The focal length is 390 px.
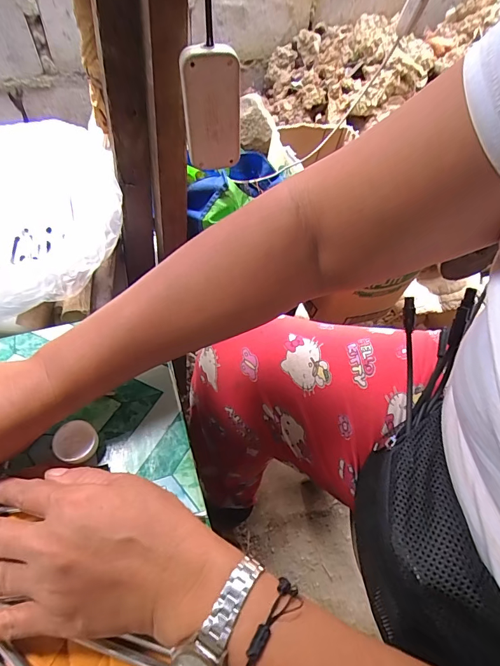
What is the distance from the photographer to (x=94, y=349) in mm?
272

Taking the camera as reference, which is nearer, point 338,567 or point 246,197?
point 246,197

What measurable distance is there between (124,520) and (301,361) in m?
0.237

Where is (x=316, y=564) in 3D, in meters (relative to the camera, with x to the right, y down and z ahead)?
(0.134, 0.467, 0.782)

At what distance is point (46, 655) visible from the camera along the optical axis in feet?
0.753

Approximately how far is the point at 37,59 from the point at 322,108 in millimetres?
912

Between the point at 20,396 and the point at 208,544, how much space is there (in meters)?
0.155

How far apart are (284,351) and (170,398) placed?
14.0cm

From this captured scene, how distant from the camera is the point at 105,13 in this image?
1.294 feet

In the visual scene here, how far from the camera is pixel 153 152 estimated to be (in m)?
0.474

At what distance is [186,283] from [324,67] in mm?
1253

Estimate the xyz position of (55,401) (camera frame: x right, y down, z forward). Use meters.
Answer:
(-0.133, 0.047, 0.265)

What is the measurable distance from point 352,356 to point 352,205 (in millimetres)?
199

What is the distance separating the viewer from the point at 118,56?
1.402 feet

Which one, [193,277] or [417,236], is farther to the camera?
[193,277]

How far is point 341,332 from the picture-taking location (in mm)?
443

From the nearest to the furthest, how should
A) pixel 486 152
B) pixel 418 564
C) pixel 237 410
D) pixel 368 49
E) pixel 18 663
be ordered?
pixel 486 152 < pixel 18 663 < pixel 418 564 < pixel 237 410 < pixel 368 49

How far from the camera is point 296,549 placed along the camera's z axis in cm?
79.5

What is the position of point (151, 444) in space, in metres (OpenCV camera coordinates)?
(-0.078, 0.088, 0.307)

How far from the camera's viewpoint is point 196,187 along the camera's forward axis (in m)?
0.559

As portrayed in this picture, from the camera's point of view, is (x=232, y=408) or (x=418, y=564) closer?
(x=418, y=564)

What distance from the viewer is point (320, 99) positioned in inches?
46.94

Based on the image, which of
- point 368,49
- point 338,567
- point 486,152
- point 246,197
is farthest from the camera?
point 368,49
